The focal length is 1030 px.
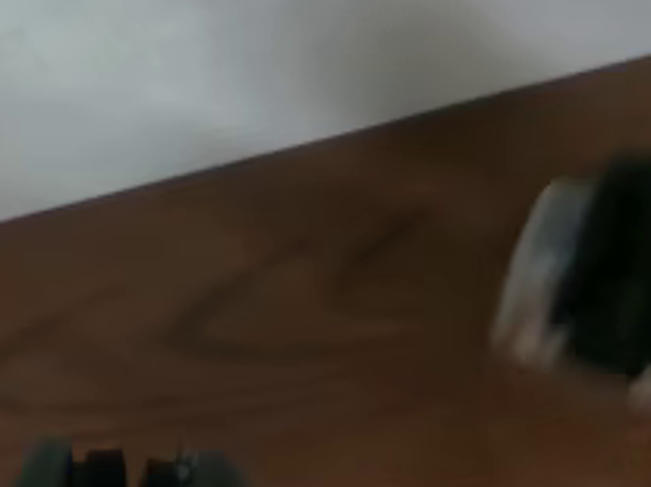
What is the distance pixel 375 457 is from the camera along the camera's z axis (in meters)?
0.53

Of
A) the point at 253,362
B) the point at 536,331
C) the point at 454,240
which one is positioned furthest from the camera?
the point at 454,240

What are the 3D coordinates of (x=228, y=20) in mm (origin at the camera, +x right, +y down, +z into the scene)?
(-52, -117, 530)

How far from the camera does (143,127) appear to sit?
0.57m

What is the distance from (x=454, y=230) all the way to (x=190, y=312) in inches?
6.36

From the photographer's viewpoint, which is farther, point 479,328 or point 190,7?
point 479,328

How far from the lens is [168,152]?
1.962 ft

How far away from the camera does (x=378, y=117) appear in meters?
0.65

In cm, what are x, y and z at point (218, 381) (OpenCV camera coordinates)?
(-5.8, 7.2, 54.4)

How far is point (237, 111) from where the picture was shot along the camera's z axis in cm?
59.3

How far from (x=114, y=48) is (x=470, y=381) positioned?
25.1cm

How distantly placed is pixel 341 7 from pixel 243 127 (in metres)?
0.10

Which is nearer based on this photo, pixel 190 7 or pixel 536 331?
pixel 536 331

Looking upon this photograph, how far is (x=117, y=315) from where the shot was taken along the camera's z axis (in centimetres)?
56.0

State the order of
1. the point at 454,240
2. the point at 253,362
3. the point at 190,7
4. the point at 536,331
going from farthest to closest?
the point at 454,240 > the point at 253,362 > the point at 190,7 > the point at 536,331

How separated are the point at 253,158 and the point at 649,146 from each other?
240mm

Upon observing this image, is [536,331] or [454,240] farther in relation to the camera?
[454,240]

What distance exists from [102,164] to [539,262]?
0.41 m

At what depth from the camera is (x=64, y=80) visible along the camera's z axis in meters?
0.52

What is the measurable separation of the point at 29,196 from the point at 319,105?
0.18 meters

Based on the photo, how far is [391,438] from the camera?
1.765 ft

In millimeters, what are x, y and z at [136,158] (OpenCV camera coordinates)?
(-111, -49, 589)

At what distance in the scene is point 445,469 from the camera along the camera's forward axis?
0.53 meters
